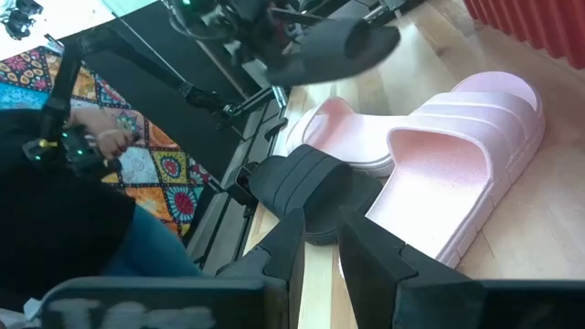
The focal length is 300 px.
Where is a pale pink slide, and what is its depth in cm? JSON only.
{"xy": [425, 208], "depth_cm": 23.9}
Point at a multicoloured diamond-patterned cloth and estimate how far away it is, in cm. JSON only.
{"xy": [163, 178], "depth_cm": 263.2}
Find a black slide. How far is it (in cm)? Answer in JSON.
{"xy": [307, 181], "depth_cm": 32.2}
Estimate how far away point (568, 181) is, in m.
0.213
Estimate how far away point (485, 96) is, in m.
0.252
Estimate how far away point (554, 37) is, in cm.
28.2
